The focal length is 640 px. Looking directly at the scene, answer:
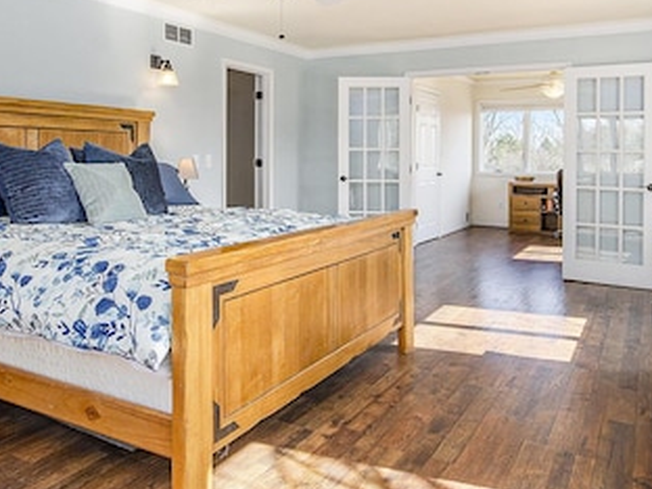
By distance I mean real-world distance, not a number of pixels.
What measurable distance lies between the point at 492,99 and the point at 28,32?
7350 millimetres

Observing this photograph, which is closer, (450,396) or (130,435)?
(130,435)

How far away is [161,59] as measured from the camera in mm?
5088

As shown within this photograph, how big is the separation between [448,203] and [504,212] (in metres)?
1.36

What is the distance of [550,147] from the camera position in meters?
9.73

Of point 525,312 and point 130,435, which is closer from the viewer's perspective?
point 130,435

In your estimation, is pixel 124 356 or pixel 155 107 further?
pixel 155 107

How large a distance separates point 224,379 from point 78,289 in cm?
62

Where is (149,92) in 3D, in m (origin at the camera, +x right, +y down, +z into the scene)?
(-1.45, -1.24, 5.06)

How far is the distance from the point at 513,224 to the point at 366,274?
21.7ft

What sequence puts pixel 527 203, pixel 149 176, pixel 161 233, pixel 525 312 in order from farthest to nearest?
1. pixel 527 203
2. pixel 525 312
3. pixel 149 176
4. pixel 161 233

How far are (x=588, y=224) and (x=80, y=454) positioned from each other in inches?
200

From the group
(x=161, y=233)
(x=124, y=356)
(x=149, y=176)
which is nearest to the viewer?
(x=124, y=356)

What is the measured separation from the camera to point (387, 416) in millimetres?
2987

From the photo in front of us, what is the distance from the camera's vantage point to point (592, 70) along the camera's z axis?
234 inches

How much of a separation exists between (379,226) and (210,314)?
5.16 ft

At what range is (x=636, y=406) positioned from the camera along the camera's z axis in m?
3.18

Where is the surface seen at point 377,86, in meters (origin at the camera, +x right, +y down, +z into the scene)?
(0.55, -1.73, 6.92)

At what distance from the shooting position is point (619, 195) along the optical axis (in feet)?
19.8

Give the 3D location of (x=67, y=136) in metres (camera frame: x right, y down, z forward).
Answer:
(-1.75, -0.73, 4.19)

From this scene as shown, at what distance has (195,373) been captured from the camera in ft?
6.79

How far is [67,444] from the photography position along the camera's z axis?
262 centimetres

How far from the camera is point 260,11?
530cm
